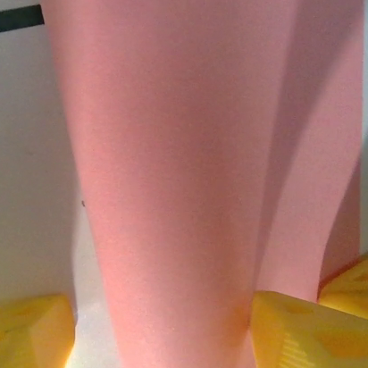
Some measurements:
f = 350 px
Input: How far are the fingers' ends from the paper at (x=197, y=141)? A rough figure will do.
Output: The paper at (x=197, y=141) is 5 cm away.
